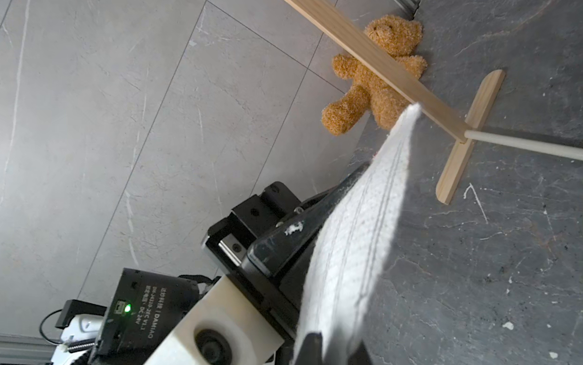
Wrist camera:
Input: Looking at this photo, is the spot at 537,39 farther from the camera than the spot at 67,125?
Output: No.
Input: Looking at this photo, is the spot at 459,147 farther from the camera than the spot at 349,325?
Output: Yes.
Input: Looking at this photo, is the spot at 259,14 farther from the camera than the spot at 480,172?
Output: Yes.
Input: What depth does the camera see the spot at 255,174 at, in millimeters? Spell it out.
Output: Seven hundred seventy-six millimetres.
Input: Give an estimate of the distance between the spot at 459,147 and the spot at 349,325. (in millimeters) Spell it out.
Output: Four hundred ninety-two millimetres.
